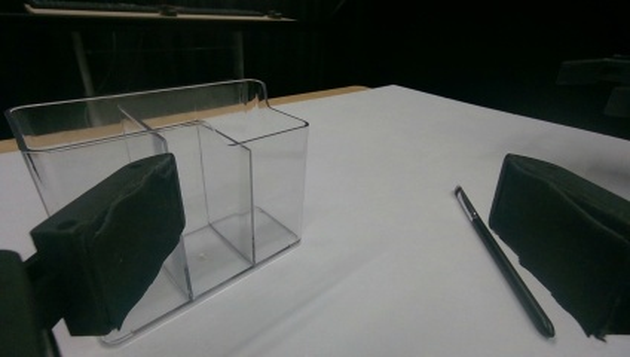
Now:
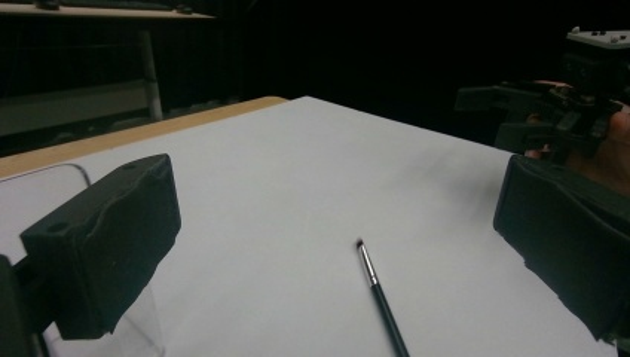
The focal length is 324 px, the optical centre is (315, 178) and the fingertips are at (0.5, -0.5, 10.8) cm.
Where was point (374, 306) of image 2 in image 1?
[476, 234]
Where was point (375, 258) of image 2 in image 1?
[473, 202]
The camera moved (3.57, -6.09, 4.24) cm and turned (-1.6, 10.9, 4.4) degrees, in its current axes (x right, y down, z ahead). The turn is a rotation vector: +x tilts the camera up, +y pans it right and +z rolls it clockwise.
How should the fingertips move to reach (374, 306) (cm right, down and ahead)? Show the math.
In image 1: (476, 234)
Lens distortion: small
Corrected for the turn = (476, 234) rotated by (1.6, -10.9, -4.4) degrees = (408, 212)
Parallax in y = 212 - 306 = -94 px
Pixels from centre = 212 - 178 = 34 px
Depth = (focal length * move down - pixels from centre * move ahead) / parallax = (324 * (-6.09) - 34 * 4.24) / (-94) = (-1973.16 - 144.16) / (-94) = -2117.32 / (-94) = 22.5 cm
Right of the camera = (x - centre x) * depth / focal length = (374 - 315) * 22.5 / 324 = 4.1 cm
Down from the camera = (y - centre y) * depth / focal length = (306 - 178) * 22.5 / 324 = 8.9 cm
From the fingertips = (right, down, depth) - fingertips = (4.1, 8.9, 22.5) - (0.5, -0.5, 10.8) = (3.6, 9.4, 11.7) cm
If I closed now, would that point be between the fingertips? no
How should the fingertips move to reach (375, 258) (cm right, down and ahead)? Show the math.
In image 1: (473, 202)
Lens distortion: small
Corrected for the turn = (473, 202) rotated by (1.6, -10.9, -4.4) degrees = (403, 182)
Parallax in y = 182 - 258 = -76 px
Pixels from centre = 182 - 178 = 4 px
Depth = (focal length * move down - pixels from centre * move ahead) / parallax = (324 * (-6.09) - 4 * 4.24) / (-76) = (-1973.16 - 16.96) / (-76) = -1990.12 / (-76) = 26.2 cm
Right of the camera = (x - centre x) * depth / focal length = (375 - 315) * 26.2 / 324 = 4.9 cm
Down from the camera = (y - centre y) * depth / focal length = (258 - 178) * 26.2 / 324 = 6.5 cm
From the fingertips = (right, down, depth) - fingertips = (4.9, 6.5, 26.2) - (0.5, -0.5, 10.8) = (4.4, 7.0, 15.4) cm
If I closed now, would that point be between the fingertips? no
